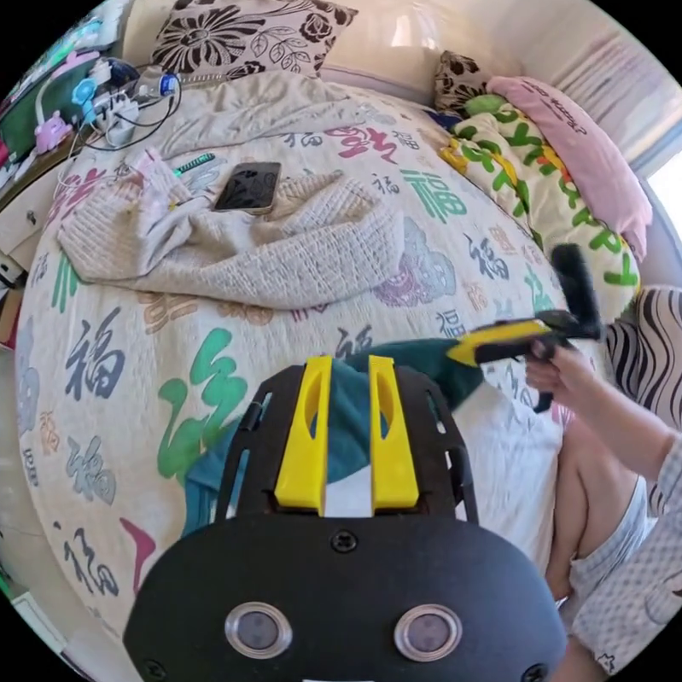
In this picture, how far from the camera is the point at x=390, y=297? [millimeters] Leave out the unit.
354
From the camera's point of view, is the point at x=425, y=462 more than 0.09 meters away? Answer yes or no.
No.
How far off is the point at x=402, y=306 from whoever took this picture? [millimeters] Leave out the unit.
353
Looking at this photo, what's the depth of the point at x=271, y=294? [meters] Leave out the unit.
0.274
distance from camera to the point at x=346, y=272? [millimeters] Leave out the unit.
306
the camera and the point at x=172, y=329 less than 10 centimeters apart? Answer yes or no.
No.
